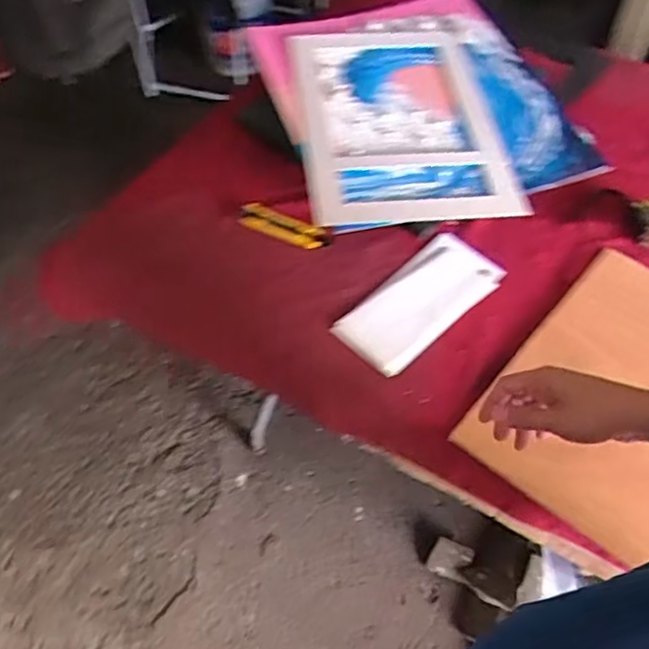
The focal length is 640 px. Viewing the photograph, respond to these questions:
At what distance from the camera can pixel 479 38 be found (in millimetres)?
1097

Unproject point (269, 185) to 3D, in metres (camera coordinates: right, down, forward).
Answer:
(-0.086, -0.217, 1.004)

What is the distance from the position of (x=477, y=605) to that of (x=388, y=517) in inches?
10.28

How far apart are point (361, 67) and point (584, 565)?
2.711 ft

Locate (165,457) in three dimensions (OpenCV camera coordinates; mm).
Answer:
(-390, 327, 1578)

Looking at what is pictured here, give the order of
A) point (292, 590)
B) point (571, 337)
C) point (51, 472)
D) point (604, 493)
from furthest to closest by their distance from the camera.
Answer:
point (51, 472), point (292, 590), point (571, 337), point (604, 493)

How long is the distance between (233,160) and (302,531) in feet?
2.862

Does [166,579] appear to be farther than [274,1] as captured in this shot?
No

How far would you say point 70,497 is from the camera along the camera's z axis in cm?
149.9

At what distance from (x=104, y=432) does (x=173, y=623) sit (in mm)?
491

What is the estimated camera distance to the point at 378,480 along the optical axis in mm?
1528

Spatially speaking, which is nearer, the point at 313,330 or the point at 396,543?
the point at 313,330

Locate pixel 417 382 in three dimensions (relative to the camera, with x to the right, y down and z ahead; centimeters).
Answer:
(11.8, 7.4, 81.5)

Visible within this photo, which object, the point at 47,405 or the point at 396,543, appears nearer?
the point at 396,543

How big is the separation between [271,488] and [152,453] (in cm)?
31.1

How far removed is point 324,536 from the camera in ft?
4.812

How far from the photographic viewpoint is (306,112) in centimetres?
101.0

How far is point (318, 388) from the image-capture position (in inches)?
32.26

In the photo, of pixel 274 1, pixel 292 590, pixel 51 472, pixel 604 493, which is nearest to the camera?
pixel 604 493

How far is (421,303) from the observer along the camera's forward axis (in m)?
0.890

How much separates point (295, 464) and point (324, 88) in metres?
0.902

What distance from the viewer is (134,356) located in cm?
172.8

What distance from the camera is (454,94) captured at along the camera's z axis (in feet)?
3.320
